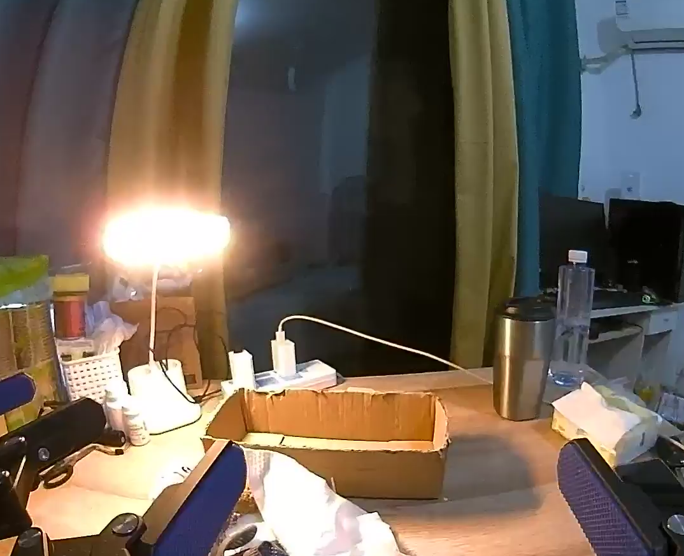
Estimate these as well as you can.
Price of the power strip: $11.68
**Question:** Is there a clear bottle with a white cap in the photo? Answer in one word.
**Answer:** Yes

**Question:** From the camera, how far is the steel tumbler at (522,357)? No need to be exact.
**Answer:** It's about 0.47 metres away.

**Question:** Estimate the distance that separates the tissue box at (605,421) and the point at (430,51). No need to be exact.
**Answer:** Somewhere around 1.26 metres.

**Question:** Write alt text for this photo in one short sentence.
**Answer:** A wooden desk in front of a dark window holds a glowing lamp, a cardboard box, a metal tumbler and a plastic bottle.

**Question:** What's the as-the-crow-flies distance from the point at (287,148) to the steel tumbler at (522,357)? No need to be exact.
**Answer:** Roughly 0.82 metres in a straight line.

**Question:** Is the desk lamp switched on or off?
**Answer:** Switched on

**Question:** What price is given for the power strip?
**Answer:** $11.68

